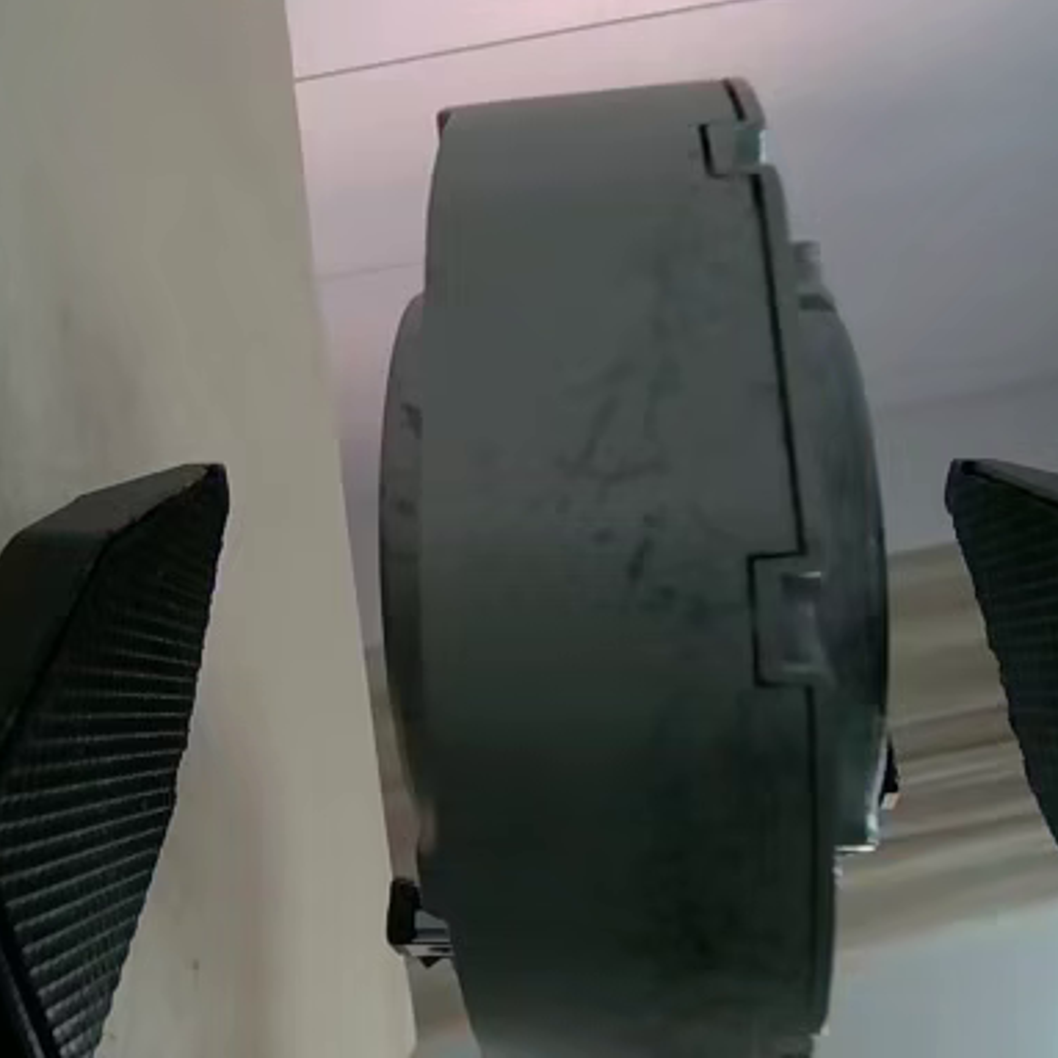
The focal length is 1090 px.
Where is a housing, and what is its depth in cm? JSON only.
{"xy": [620, 564], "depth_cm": 8.4}
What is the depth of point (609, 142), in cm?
10.4
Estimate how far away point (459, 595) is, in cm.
8.3
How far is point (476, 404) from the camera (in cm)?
9.1
